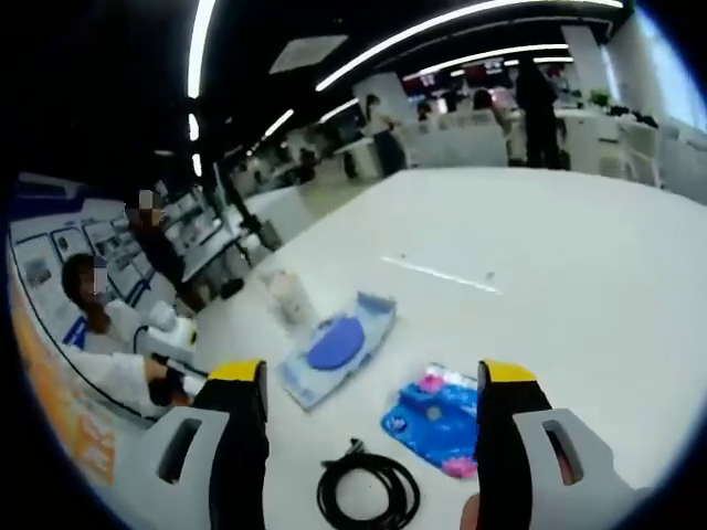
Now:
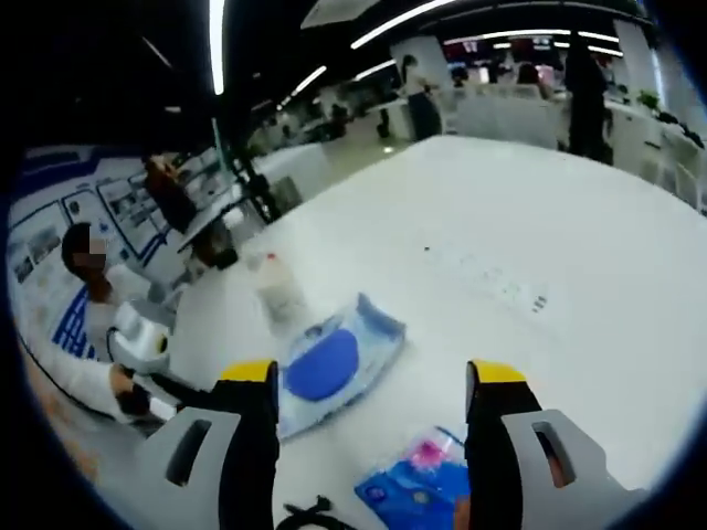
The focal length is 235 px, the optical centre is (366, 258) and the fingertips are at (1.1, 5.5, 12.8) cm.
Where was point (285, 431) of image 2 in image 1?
[314, 397]
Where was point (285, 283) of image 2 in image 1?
[297, 291]
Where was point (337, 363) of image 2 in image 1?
[347, 341]
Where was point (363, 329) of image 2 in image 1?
[365, 313]
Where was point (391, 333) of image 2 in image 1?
[386, 311]
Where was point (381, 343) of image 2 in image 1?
[380, 320]
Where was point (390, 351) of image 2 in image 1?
[386, 324]
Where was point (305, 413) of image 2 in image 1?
[328, 380]
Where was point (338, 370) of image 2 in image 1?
[349, 345]
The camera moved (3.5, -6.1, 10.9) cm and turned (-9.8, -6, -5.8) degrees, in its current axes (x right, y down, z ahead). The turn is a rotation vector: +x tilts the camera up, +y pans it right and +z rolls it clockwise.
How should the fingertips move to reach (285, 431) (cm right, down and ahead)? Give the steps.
In image 1: (314, 397)
Lens distortion: too large to triangulate
Depth by eye: about 20.0 cm
Right of the camera: about -9.2 cm
Down from the camera: about 19.6 cm
Offset = (right, down, depth) - fingertips = (-9.2, 19.6, 20.0) - (1.1, 5.5, 12.8) = (-10.3, 14.1, 7.2) cm
Is that point where the fingertips would close? no
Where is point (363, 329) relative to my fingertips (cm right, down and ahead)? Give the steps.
In image 1: (365, 313)
Lens distortion: small
Corrected for the turn = (365, 313) rotated by (9.8, 6, 5.8) degrees = (386, 273)
Shift in y = 273 - 329 = -56 px
Pixels from centre = 273 - 258 = 15 px
Depth = (focal length * move down - pixels from centre * move ahead) / shift = (235 * (-6.1) - 15 * 10.9) / (-56) = (-1433.5 - 163.5) / (-56) = -1597 / (-56) = 28.5 cm
Right of the camera: about -0.3 cm
Down from the camera: about 8.9 cm
Offset = (right, down, depth) - fingertips = (-0.3, 8.9, 28.5) - (1.1, 5.5, 12.8) = (-1.4, 3.4, 15.7) cm
Is that point where the fingertips would close? no
